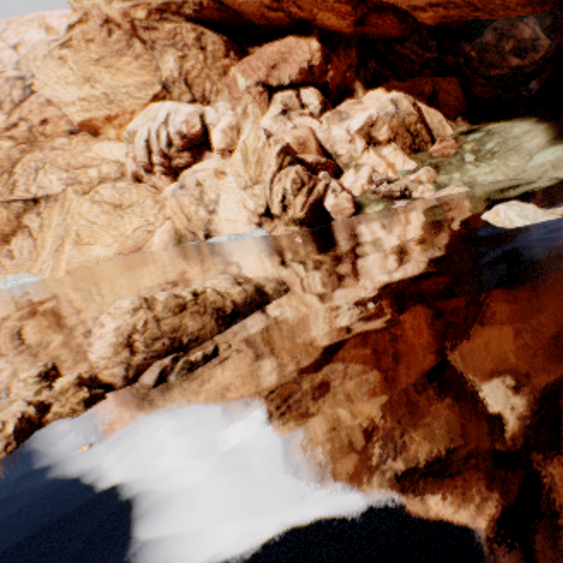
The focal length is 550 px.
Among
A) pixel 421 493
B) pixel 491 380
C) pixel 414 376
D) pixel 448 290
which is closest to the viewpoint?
pixel 421 493

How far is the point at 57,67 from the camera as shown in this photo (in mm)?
67387

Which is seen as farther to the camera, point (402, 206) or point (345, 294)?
point (402, 206)

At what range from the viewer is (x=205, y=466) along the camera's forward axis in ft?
47.2

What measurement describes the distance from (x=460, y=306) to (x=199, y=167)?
37087mm

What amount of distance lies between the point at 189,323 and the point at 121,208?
1598 inches

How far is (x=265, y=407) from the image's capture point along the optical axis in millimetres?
16206

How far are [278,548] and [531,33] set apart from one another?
6942cm

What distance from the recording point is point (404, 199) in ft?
133

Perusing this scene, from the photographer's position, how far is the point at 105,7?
59701 mm

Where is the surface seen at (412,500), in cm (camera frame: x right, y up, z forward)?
(252, -408, 1050)

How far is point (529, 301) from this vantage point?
55.1 feet

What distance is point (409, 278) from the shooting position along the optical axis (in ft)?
74.7

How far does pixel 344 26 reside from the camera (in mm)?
50278

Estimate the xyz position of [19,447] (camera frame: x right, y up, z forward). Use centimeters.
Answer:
(-785, -500, 1957)

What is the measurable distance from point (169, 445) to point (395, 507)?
24.5 feet

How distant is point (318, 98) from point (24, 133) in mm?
41836

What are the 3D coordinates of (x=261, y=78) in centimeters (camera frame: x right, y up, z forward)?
(-166, 1860, 4961)

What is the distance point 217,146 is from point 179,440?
38831 millimetres

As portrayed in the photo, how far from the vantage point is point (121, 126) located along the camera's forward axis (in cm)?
6593

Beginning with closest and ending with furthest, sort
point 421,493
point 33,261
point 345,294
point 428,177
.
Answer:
point 421,493, point 345,294, point 428,177, point 33,261

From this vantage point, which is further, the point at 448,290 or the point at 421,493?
the point at 448,290

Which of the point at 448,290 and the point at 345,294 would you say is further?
the point at 345,294
